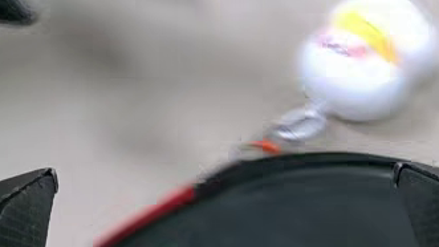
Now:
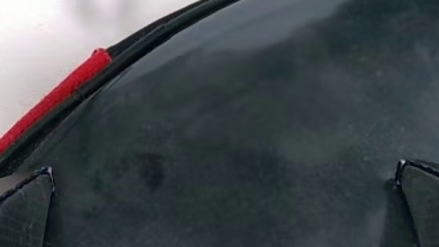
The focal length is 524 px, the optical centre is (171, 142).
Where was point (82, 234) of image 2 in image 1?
out of view
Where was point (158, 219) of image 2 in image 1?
out of view
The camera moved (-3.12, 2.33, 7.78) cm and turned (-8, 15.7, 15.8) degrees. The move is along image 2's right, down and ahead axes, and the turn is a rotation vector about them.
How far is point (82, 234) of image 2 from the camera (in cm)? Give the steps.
Same point in image 1: out of view, so can't triangulate
Depth by eye ≈ 9.7 cm
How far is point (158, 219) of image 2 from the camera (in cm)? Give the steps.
Same point in image 1: out of view, so can't triangulate
Depth by eye ≈ 9.9 cm
